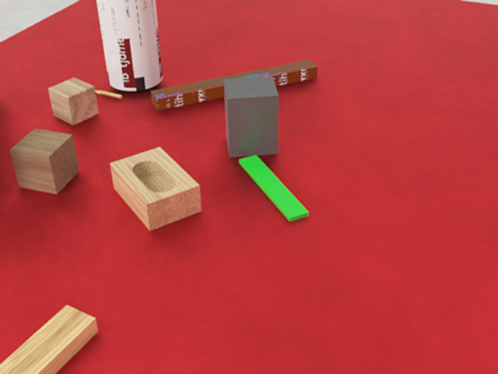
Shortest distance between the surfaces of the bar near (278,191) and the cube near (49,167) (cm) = 12.9
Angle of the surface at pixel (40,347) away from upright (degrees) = 90
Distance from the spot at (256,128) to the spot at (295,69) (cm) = 14.5
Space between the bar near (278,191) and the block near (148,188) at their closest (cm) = 5.2
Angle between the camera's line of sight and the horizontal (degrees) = 35
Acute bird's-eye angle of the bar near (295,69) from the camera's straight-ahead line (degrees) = 68
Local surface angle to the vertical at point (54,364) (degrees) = 1
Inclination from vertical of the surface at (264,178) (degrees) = 90
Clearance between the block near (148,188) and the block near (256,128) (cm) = 5.5
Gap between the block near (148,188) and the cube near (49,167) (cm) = 3.8
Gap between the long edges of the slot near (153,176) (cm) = 2.1
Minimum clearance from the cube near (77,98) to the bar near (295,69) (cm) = 5.1
